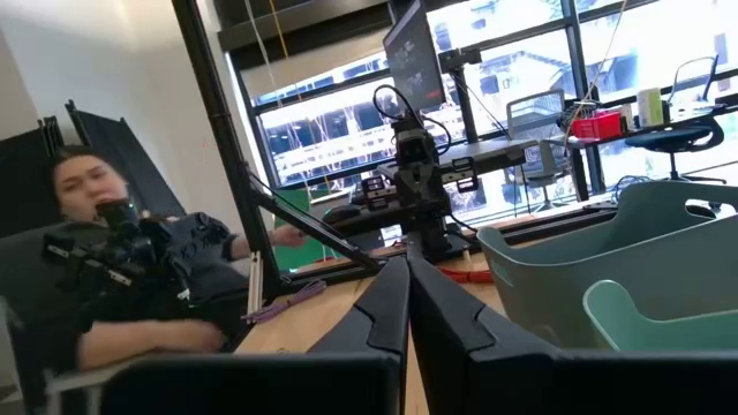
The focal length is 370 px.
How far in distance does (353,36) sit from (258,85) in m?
1.011

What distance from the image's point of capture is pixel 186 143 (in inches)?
116.28

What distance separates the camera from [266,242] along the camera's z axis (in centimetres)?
78.7

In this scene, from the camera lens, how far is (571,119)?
2493 mm

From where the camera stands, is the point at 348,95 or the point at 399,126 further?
the point at 348,95

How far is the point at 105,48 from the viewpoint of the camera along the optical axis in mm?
2542

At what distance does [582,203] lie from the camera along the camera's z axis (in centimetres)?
84.9

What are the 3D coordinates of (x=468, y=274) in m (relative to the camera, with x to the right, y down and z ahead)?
(0.158, 0.115, 0.639)

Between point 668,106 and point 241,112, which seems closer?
point 668,106

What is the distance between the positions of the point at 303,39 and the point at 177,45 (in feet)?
3.598

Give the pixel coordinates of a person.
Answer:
[88,187]

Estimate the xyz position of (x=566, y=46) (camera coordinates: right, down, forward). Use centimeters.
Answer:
(175.8, -149.1, 342.4)

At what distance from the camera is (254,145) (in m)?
3.626

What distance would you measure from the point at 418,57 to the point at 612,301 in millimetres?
1147

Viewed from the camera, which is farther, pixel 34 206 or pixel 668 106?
pixel 668 106

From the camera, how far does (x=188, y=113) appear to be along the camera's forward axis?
2920 millimetres

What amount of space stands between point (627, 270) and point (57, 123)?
2608mm

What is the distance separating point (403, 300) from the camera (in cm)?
7.8
